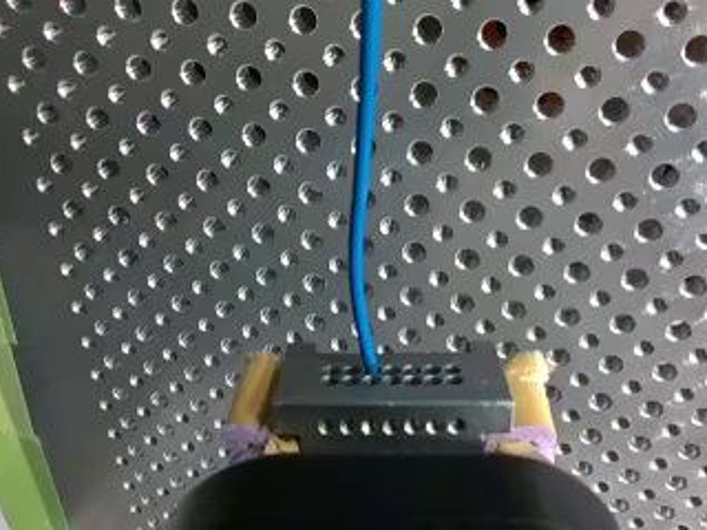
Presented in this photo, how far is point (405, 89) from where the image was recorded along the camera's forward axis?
219mm

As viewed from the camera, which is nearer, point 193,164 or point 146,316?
point 193,164

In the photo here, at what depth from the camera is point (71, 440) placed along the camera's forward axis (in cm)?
35.9

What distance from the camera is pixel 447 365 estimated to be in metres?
0.121

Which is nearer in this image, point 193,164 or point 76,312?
point 193,164

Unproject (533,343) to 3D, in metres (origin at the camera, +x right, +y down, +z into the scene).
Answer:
(0.071, 0.031, 0.260)

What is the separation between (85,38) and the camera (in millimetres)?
236

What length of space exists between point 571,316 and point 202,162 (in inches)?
5.96

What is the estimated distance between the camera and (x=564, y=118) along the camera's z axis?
8.34 inches

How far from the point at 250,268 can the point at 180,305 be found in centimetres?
4.3

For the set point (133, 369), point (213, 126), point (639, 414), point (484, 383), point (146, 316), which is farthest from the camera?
point (133, 369)

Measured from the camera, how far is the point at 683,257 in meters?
0.227

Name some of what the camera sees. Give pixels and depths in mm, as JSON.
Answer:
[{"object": "black connector", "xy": [389, 403], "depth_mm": 112}]

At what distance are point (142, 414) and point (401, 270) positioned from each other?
0.537 ft

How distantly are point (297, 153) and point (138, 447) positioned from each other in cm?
19.9

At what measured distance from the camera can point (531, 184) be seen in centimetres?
22.6

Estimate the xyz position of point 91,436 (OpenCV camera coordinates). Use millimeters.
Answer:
(-136, 89, 353)

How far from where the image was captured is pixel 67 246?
287 millimetres
